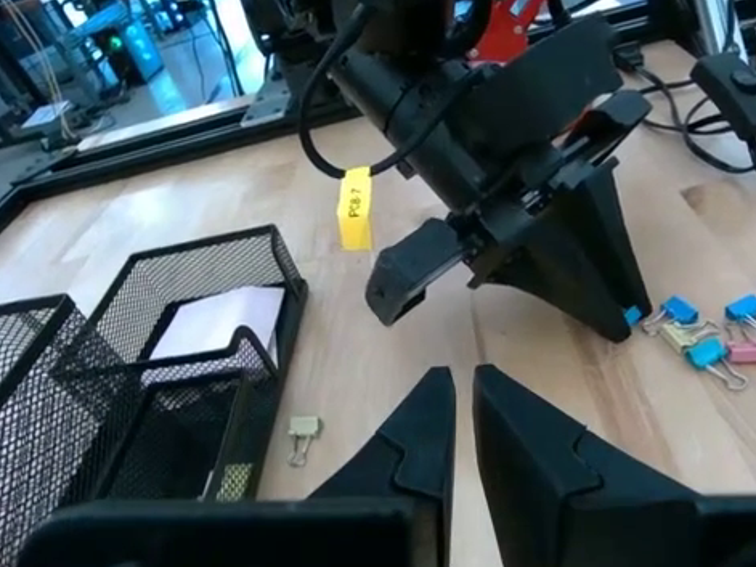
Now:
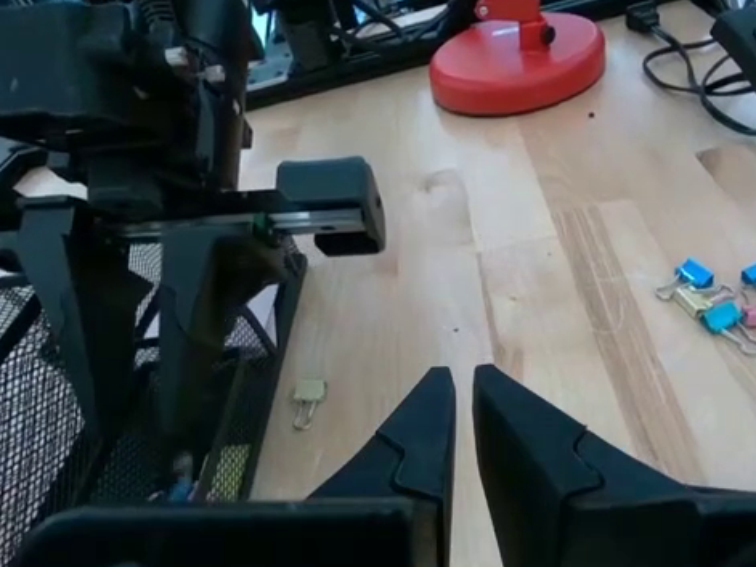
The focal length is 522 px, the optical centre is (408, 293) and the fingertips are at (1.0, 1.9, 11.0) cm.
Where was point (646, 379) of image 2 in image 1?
[634, 415]
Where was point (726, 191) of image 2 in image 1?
[709, 228]
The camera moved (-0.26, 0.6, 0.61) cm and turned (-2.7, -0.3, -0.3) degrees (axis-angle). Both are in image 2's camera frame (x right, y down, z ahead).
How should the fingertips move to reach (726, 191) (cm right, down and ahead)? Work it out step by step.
Match in image 1: (709, 228)
Lens distortion: small
With the camera's turn undone = (709, 228) rotated by (2.7, 0.3, 0.3) degrees = (715, 204)
Disparity in y = 204 − 191 = 13 px
Pixels from centre = 204 − 293 = -89 px
Depth = (focal length × move down − pixels from centre × move ahead) ÷ disparity = (522 × 0.6 − (-89) × 0.61) ÷ 13 = (313.2 − (-54.29)) ÷ 13 = 367.49 ÷ 13 = 28.3 cm
Right of the camera = (x − centre x) × depth ÷ focal length = (726 − 408) × 28.3 ÷ 522 = 17.2 cm
Down from the camera = (y − centre y) × depth ÷ focal length = (191 − 293) × 28.3 ÷ 522 = -5.5 cm
Offset = (right, down, depth) − fingertips = (17.2, -5.5, 28.3) − (1.0, 1.9, 11.0) = (16.2, -7.4, 17.3) cm
Between the fingers? no
